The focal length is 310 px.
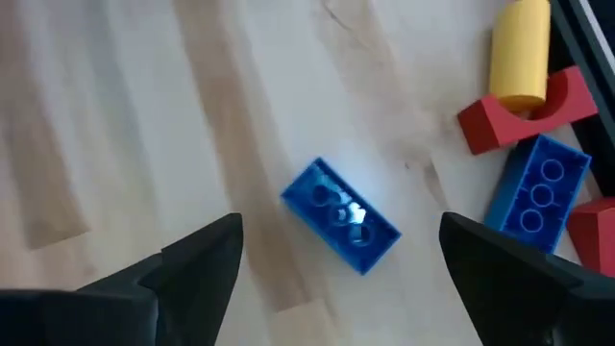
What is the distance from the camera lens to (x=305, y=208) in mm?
173

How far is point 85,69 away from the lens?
196 millimetres

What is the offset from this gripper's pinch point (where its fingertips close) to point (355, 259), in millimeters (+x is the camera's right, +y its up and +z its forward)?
(13, -29, 61)

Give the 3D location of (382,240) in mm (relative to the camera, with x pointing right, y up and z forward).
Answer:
(39, -37, 172)

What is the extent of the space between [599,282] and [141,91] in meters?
0.225

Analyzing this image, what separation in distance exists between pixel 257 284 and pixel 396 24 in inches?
7.26

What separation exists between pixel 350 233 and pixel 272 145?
7.0 cm

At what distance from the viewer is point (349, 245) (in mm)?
171

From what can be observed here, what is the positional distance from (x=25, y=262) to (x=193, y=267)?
0.612ft

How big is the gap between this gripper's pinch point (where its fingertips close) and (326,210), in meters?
0.064

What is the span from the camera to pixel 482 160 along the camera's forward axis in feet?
0.624

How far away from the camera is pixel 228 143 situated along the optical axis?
0.628 feet

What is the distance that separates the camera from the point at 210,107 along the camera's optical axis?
0.636 feet

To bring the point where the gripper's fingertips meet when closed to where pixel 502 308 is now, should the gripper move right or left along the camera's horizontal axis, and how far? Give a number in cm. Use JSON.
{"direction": "right", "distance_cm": 3.6}

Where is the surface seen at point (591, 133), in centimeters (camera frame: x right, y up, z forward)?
(16.7, 2.5, 18.3)

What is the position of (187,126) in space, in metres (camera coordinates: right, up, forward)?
(-0.077, 0.030, 0.193)

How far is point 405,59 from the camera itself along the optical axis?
197 mm

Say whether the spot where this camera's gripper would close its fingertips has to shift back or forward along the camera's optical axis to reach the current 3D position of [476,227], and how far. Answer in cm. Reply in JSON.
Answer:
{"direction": "back", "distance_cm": 1.8}

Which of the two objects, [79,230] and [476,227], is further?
[79,230]

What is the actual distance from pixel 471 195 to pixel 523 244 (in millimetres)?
116

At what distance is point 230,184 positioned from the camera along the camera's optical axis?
189 millimetres

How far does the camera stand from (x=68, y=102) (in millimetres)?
194

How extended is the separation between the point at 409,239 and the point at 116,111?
0.198 metres

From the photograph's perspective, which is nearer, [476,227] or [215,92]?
[476,227]
